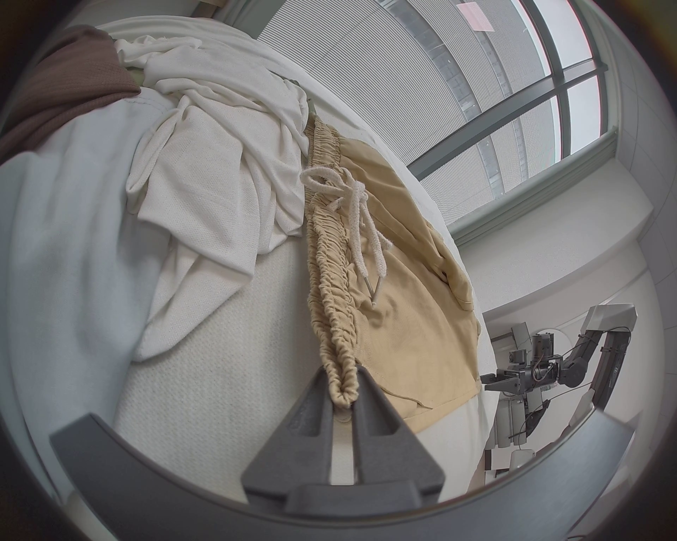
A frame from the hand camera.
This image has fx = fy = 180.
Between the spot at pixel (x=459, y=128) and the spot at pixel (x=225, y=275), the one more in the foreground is the spot at pixel (x=225, y=275).
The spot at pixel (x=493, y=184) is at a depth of 119.9 cm.
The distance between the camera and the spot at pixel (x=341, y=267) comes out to 10.8 cm.
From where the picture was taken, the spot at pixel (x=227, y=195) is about 7.3 cm away.
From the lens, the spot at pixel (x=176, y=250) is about 5.8 cm away.
